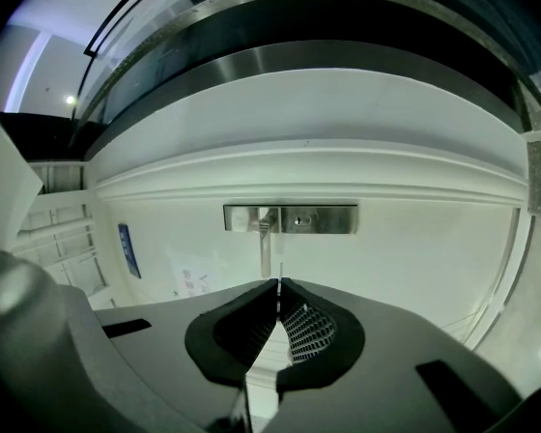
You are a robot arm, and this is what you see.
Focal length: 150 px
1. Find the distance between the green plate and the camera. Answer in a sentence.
I can't answer that: there isn't a green plate in the photo.
2. Find the lock plate and give the pixel.
[293, 218]
3. Say which is nearer to the lens: pixel [353, 227] or pixel [235, 216]. Tell me briefly.
Pixel [353, 227] is the nearer one.
4. Is pixel [353, 81] less than 10 cm from the camera?
no
